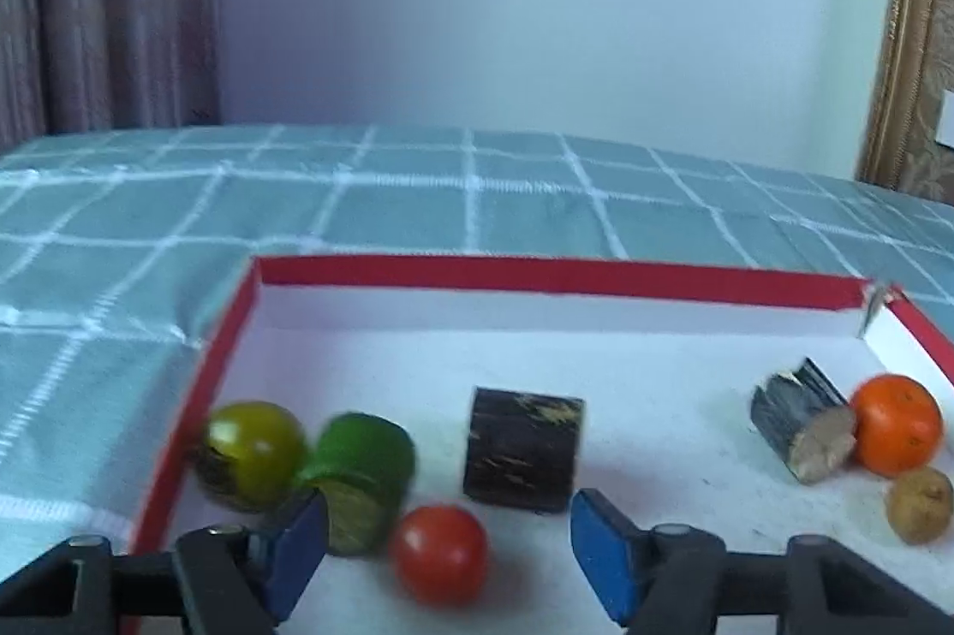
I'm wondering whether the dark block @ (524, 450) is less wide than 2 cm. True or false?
false
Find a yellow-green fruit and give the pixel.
(253, 454)
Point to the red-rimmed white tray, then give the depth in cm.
(557, 275), 27.7 cm
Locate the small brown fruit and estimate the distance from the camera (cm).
(921, 503), 17.4 cm
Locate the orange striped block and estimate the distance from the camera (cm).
I can't spot any orange striped block.
